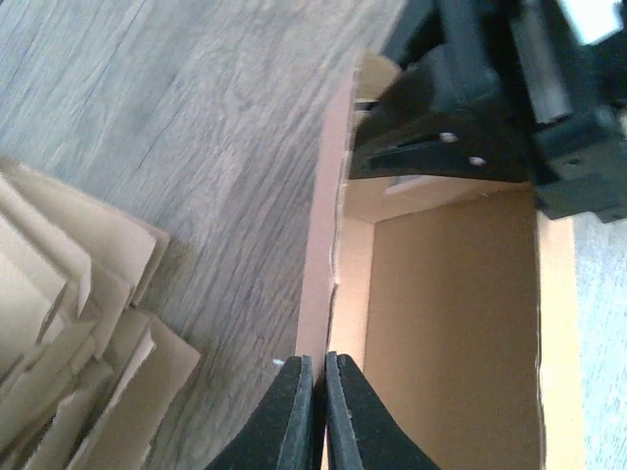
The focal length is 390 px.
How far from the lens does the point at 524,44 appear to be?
9.3 cm

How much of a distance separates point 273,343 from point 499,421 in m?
0.159

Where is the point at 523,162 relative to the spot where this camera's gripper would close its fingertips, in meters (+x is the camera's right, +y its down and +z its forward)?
(0.064, -0.059, 0.024)

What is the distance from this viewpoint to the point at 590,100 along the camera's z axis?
7.9 centimetres

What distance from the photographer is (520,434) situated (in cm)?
13.4

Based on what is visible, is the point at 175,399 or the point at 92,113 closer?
the point at 175,399

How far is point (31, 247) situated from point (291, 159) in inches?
8.11

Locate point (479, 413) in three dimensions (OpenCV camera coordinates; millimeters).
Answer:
(65, 70, 152)

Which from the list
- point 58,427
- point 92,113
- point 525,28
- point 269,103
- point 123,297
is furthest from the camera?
point 92,113

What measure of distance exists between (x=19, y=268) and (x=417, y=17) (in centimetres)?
33.1

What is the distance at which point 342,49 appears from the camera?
31.5cm

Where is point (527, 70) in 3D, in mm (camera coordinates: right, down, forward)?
(51, -41, 92)

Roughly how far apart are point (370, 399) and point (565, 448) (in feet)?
0.341

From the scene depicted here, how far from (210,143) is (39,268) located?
0.160 metres

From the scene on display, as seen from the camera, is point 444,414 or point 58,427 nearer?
point 444,414

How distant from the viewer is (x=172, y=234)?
0.992ft

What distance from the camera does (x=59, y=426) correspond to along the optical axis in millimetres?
210

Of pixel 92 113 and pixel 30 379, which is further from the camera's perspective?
pixel 92 113

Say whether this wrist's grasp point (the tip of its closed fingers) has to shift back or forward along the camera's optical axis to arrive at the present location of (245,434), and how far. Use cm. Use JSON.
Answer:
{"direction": "back", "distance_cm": 3.7}

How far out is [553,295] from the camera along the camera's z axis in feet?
0.449

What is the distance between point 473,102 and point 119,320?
279 millimetres

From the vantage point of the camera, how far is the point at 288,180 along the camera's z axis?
0.970 ft

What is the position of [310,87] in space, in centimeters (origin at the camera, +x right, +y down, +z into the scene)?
(-0.6, -12.3, 31.2)

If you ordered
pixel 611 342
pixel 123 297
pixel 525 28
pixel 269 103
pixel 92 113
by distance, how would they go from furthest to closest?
pixel 92 113, pixel 269 103, pixel 123 297, pixel 611 342, pixel 525 28

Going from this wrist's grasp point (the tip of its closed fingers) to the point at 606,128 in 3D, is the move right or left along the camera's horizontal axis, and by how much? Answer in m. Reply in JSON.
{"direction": "right", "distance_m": 0.059}

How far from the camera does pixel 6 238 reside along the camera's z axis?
0.296 metres

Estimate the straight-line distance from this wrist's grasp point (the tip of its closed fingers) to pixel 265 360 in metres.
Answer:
0.181
